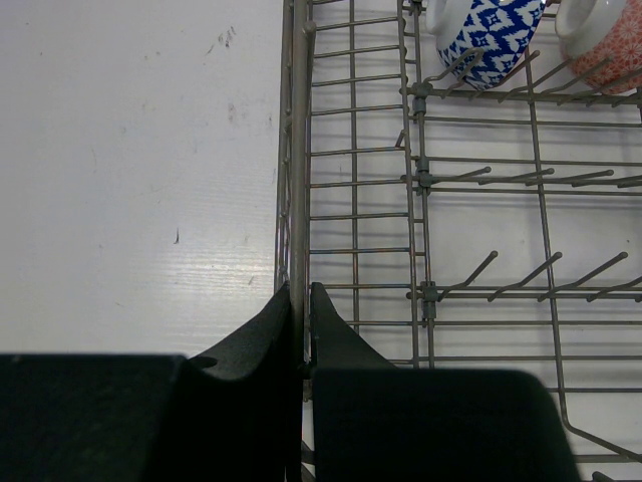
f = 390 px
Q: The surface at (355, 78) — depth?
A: 384 millimeters
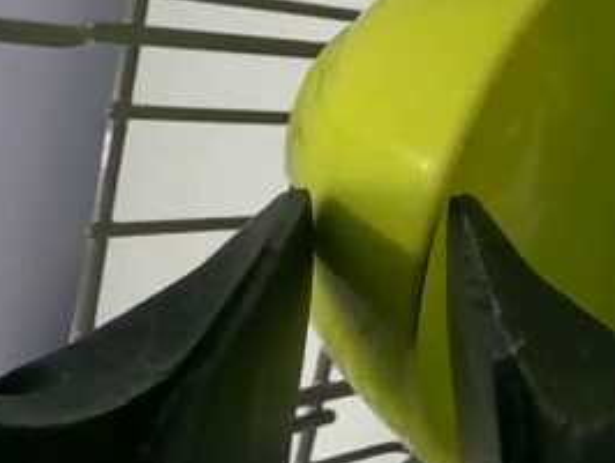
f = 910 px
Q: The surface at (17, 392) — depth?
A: 78 millimeters
